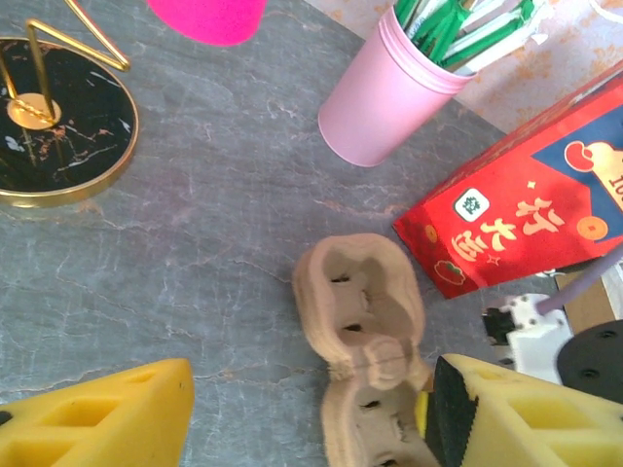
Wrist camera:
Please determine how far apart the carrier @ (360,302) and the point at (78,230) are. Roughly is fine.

10 inches

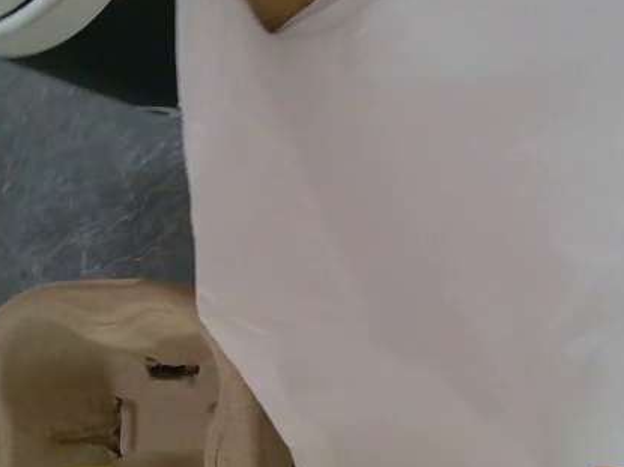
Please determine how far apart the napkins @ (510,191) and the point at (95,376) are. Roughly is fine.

6 inches

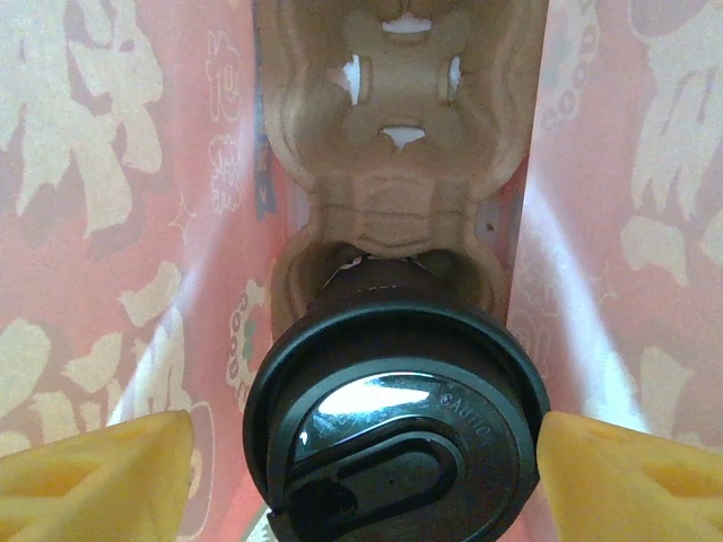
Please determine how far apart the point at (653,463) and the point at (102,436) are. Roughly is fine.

4 inches

